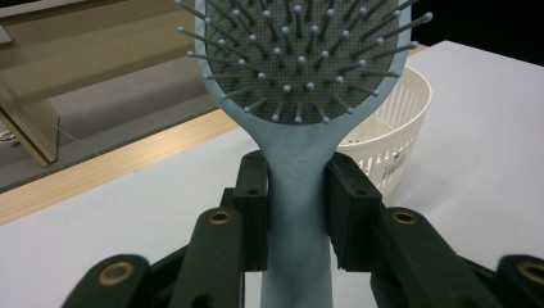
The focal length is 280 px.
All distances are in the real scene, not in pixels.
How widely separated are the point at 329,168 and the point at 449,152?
0.295 meters

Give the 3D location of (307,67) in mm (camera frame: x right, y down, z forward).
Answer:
(11, -25, 82)

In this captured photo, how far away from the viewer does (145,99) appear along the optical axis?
1932 mm

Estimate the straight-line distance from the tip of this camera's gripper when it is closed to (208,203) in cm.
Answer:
20.5

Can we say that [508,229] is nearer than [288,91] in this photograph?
No

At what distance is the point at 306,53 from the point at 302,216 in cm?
5.1

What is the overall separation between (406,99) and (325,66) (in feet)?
0.751

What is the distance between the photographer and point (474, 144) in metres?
0.324

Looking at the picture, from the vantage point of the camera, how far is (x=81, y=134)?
65.85 inches

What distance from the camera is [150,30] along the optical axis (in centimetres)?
141.1

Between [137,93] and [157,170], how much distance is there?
1912mm

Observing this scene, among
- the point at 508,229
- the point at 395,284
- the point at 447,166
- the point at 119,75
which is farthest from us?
the point at 119,75

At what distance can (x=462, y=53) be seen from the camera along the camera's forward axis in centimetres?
49.7

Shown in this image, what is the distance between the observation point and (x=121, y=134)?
1.633 metres

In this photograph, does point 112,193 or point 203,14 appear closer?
point 203,14

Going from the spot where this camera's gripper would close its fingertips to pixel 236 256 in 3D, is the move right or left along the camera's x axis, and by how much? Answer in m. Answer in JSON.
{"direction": "left", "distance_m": 0.018}

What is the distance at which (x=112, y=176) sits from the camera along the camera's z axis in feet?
1.232

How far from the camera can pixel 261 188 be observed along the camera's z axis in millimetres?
79

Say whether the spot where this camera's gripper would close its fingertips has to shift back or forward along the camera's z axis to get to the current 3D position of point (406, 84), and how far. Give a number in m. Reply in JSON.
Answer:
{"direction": "forward", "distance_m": 0.160}

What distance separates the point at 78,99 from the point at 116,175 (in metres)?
2.079

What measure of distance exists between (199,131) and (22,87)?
1.323 metres

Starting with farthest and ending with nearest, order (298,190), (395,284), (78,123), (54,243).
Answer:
(78,123)
(54,243)
(298,190)
(395,284)

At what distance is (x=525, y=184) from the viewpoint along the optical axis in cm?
27.6

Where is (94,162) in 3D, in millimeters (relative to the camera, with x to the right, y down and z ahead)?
(-257, 13, 402)

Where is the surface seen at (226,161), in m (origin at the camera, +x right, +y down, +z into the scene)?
(-0.055, 0.009, 0.345)

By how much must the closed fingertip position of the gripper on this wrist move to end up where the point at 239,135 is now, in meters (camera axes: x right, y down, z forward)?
(-0.054, -0.031, 0.269)

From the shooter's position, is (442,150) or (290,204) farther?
(442,150)
